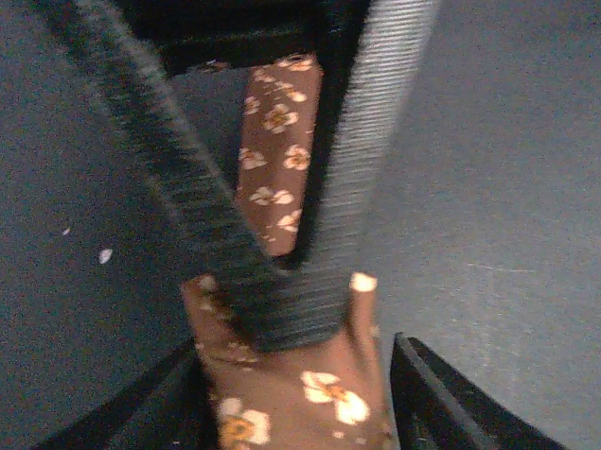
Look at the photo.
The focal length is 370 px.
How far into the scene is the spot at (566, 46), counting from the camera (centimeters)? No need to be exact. 16 centimeters
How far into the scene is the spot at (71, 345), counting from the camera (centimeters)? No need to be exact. 11 centimeters
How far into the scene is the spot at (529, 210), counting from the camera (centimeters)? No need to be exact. 13 centimeters
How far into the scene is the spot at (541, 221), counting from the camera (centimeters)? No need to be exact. 13 centimeters
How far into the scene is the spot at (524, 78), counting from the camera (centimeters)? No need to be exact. 15 centimeters
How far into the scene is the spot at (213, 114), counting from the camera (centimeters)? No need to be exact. 14 centimeters
